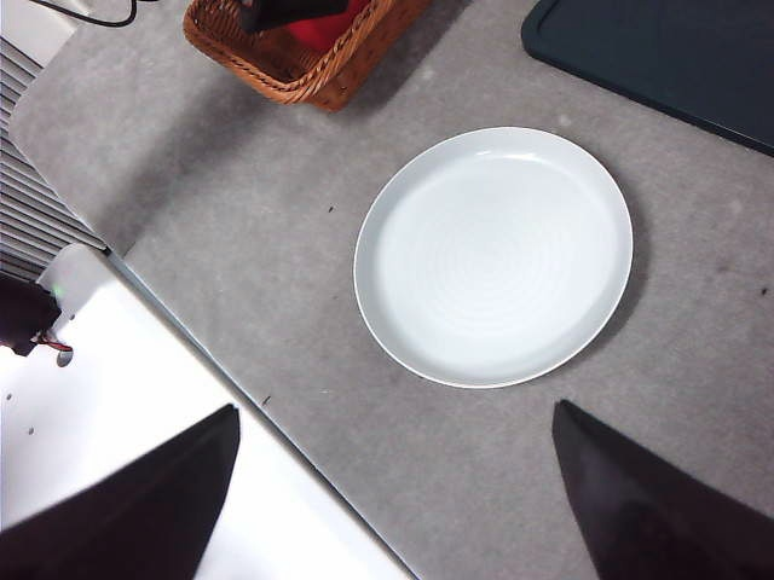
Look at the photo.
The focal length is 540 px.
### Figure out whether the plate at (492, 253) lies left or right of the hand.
Right, that's it.

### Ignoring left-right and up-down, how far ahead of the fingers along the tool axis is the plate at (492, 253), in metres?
0.253 metres more.

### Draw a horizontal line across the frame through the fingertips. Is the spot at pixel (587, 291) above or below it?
In the frame, the spot at pixel (587, 291) is above the fingertips.

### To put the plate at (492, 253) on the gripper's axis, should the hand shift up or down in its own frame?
Move the gripper down.

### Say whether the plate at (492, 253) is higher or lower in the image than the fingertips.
In the image, the plate at (492, 253) appears higher than the fingertips.

